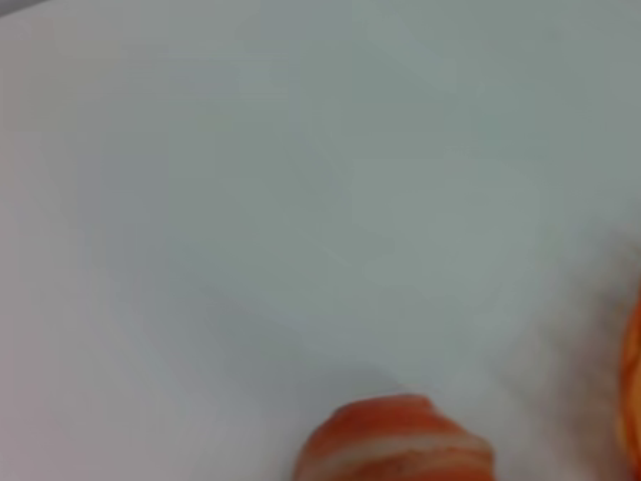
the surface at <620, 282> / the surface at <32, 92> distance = 23.4 centimetres
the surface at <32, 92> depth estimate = 33.5 centimetres
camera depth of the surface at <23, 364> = 26.2 centimetres
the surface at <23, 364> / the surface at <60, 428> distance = 2.4 centimetres
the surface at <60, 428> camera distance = 25.1 centimetres
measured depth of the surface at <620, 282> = 32.7 centimetres
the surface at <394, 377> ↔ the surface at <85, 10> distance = 20.9 centimetres
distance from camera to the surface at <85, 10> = 37.3 centimetres
